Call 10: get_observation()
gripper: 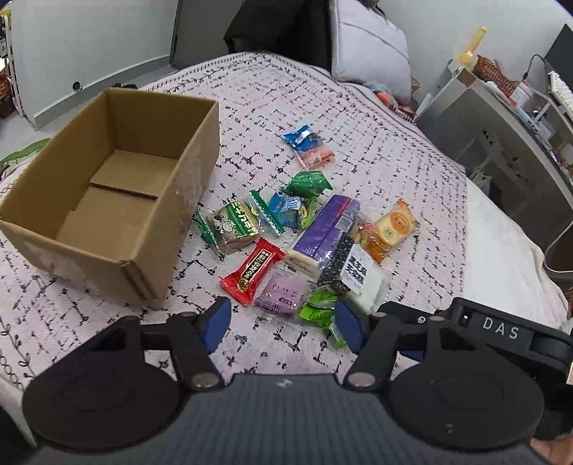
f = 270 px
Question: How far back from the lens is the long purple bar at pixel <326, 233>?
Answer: Its depth is about 0.278 m.

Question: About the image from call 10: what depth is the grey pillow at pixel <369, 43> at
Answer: Estimated at 0.540 m.

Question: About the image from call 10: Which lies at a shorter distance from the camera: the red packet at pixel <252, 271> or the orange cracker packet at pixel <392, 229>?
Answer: The red packet is closer to the camera.

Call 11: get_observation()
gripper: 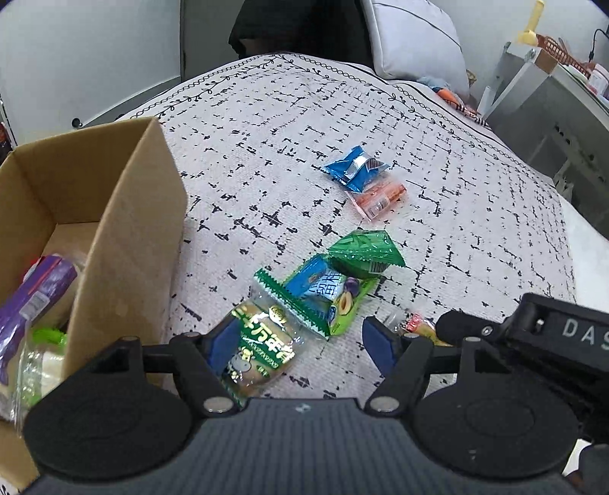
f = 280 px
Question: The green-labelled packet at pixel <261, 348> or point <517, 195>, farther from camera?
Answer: Point <517, 195>.

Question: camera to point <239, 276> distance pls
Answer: Approximately 0.197 m.

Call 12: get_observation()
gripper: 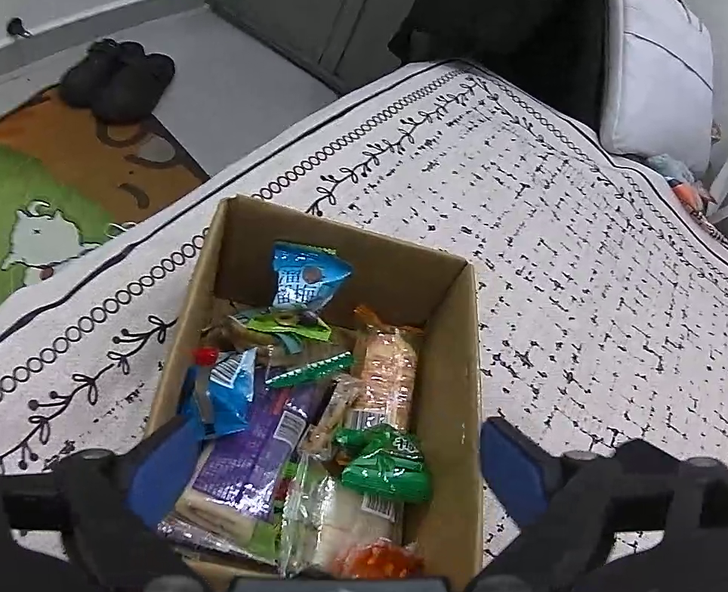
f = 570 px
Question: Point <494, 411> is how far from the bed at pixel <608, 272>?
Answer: Straight line: 0.241 m.

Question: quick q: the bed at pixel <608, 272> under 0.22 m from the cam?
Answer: No

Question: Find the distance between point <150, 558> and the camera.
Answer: 0.065 m, roughly.

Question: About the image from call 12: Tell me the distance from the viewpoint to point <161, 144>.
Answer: I'd say 1.078 m.

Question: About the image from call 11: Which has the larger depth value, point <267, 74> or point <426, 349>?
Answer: I'd go with point <267, 74>.

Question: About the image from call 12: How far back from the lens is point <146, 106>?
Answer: Maybe 1.100 m.

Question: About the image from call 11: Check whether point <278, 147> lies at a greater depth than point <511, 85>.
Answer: No

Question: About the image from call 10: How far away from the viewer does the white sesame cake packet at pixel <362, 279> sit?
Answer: Maybe 0.248 m.

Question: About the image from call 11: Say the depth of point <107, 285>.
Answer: 0.091 m from the camera.

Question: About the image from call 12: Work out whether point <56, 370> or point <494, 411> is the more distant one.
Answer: I think point <494, 411>.

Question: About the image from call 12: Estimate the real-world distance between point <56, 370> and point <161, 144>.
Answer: Approximately 0.894 m.

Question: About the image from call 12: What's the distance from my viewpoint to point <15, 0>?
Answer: 0.938 m from the camera.

